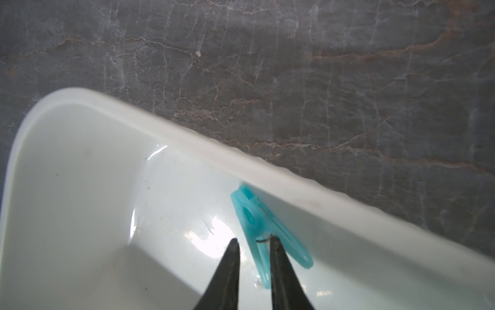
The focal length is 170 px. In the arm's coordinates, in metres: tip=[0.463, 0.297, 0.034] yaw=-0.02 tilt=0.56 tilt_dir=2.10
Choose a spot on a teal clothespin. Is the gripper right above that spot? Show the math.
Teal clothespin: pixel (249, 215)
Going straight down, the gripper lands at: (255, 244)
Error right in the picture ≈ -0.003 m
Error up in the picture ≈ 0.016 m
Picture right, in the arm's axes = (cos(yaw), sin(yaw)) = (cos(-0.02), sin(-0.02)) = (1.000, -0.020)
Picture up, in the arm's axes = (-sin(yaw), cos(yaw)) = (0.020, 1.000)
Move = error right · picture right + error up · picture up = -0.003 · (1.000, -0.020) + 0.016 · (0.020, 1.000) = (-0.003, 0.016) m
Goal = tip + move = (0.463, 0.297) + (-0.003, 0.016) = (0.460, 0.313) m
Distance to move = √((-0.003)² + 0.016²) = 0.016 m
Lined up (within 0.02 m)? 0.016 < 0.02, so yes
